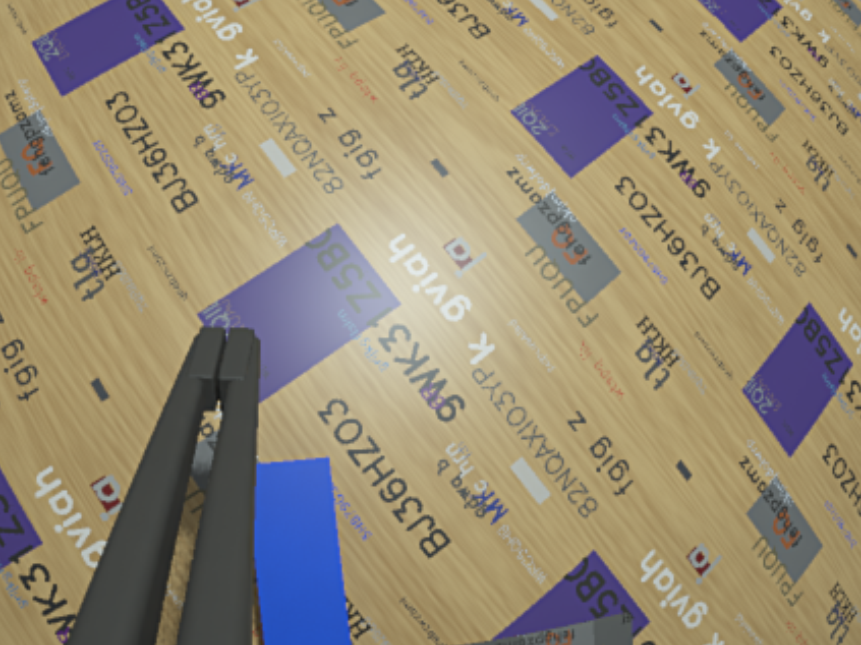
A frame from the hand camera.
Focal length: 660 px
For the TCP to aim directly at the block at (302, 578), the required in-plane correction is 2 centimeters right and 9 centimeters down.
